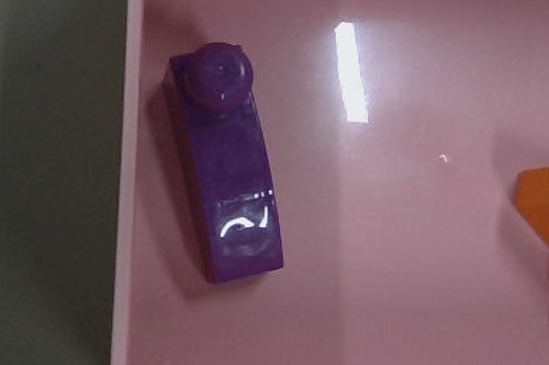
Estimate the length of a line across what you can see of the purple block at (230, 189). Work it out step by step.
Real size ≈ 9.7 cm
Edge pixels: (203, 48), (248, 276)
Size in pixels = √((248 − 203)² + (276 − 48)²) = 232 px
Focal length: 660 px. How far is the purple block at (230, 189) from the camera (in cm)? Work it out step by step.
Depth = focal length × real size ÷ size in pixels = 660 × 9.7 ÷ 232 = 27.6 cm
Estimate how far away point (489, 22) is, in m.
0.346
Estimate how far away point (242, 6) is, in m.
0.323
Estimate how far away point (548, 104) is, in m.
0.343
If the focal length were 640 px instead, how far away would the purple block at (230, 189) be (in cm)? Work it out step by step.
Depth = focal length × real size ÷ size in pixels = 640 × 9.7 ÷ 232 = 26.8 cm
